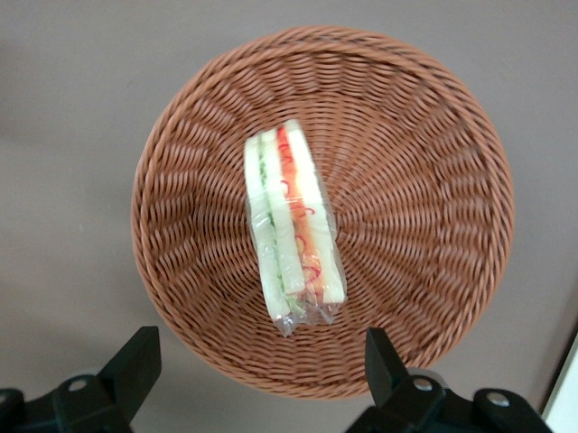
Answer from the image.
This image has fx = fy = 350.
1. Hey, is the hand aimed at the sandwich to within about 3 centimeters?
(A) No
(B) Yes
A
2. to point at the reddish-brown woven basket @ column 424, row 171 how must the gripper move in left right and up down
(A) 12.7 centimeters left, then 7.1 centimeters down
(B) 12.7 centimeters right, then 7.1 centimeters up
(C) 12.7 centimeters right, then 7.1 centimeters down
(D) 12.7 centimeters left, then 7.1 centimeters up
B
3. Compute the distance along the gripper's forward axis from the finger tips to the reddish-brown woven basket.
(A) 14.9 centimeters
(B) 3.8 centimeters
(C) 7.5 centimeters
A
